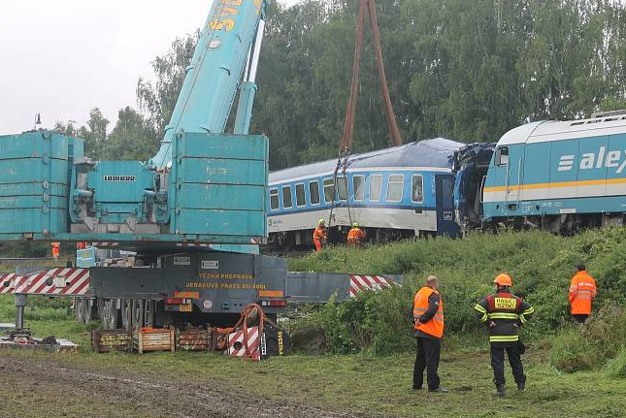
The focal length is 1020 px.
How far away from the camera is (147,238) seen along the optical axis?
16.3 meters

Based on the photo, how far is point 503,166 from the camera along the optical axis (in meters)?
26.4

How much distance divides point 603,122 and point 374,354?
1068 cm

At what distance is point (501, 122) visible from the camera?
4594 centimetres

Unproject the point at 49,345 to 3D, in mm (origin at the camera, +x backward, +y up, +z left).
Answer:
(-17722, -2381, 4592)

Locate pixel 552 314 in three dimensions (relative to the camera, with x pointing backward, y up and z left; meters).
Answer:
(-17.27, -1.78, -4.02)

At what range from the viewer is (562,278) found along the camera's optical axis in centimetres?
1831

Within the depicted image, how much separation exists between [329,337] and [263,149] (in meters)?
3.40

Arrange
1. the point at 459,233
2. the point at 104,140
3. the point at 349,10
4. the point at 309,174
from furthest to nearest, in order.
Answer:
1. the point at 104,140
2. the point at 349,10
3. the point at 309,174
4. the point at 459,233

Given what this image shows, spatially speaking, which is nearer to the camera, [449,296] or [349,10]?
[449,296]

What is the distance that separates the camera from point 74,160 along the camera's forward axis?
1661cm

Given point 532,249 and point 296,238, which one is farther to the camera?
point 296,238

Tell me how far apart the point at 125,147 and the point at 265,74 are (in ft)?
33.8

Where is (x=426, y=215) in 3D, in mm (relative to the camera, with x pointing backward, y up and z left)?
(-29935, -198, -3313)

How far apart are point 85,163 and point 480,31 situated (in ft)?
108

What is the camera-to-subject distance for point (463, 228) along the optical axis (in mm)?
28783

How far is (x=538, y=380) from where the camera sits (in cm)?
1355

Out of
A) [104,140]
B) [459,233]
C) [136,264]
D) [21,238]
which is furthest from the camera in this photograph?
[104,140]

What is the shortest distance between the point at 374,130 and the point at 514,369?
4159cm

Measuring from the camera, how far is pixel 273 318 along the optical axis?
59.9 feet

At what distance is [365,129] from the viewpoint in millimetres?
53480

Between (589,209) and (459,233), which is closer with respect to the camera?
(589,209)

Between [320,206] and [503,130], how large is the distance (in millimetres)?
14733
